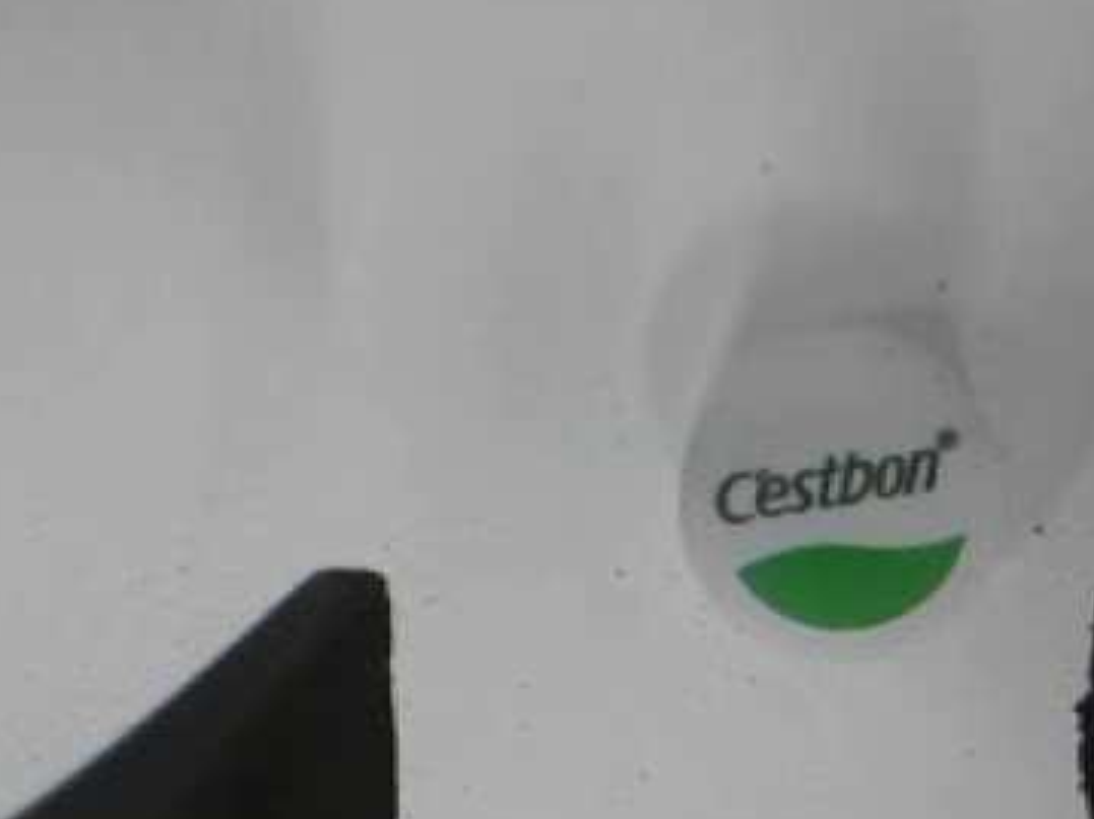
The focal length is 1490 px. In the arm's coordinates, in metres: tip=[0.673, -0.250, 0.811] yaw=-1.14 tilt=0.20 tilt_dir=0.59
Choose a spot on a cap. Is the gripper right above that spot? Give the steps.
Cap: pixel (836, 470)
Where the gripper would land: (750, 630)
Offset right in the picture ≈ 0.007 m
Offset up in the picture ≈ 0.015 m
Picture right, in the arm's axes = (cos(yaw), sin(yaw)) = (cos(-1.14), sin(-1.14)) = (0.418, -0.909)
Picture up, in the arm's axes = (-sin(yaw), cos(yaw)) = (0.909, 0.418)
Move = offset right × picture right + offset up × picture up = 0.007 × (0.418, -0.909) + 0.015 × (0.909, 0.418) = (0.017, 0.000) m
Goal = tip + move = (0.673, -0.250) + (0.017, 0.000) = (0.690, -0.250) m
Distance to move = √(0.017² + 0.000²) = 0.017 m
Lined up (within 0.02 m)? 0.017 < 0.02, so yes
